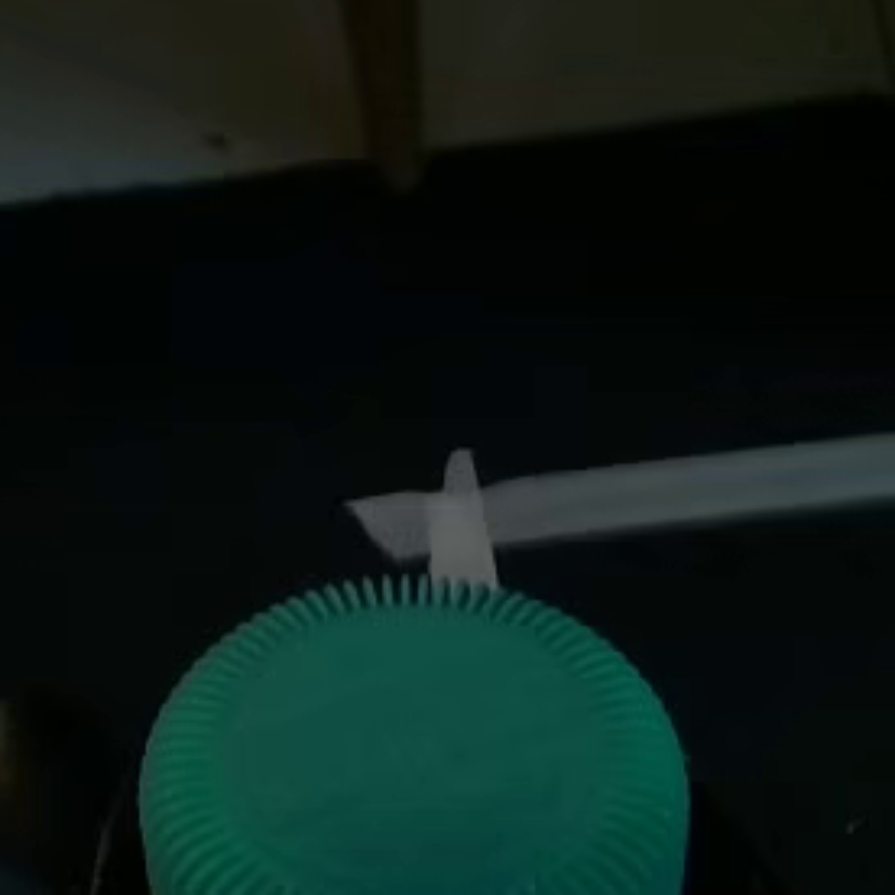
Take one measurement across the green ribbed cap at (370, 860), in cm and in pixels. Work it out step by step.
Actual size ~ 2.8 cm
Edges: (150, 860), (682, 860)
Size in pixels = 682 - 150 = 532 px
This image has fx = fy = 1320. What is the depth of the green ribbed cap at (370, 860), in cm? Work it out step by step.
Distance from the camera = focal length * actual size / size in pixels = 1320 * 2.8 / 532 = 6.9 cm
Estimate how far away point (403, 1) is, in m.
0.457
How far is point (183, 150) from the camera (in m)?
0.626
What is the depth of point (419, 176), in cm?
61.7
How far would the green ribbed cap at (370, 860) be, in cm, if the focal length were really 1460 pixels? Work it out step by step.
Distance from the camera = focal length * actual size / size in pixels = 1460 * 2.8 / 532 = 7.7 cm
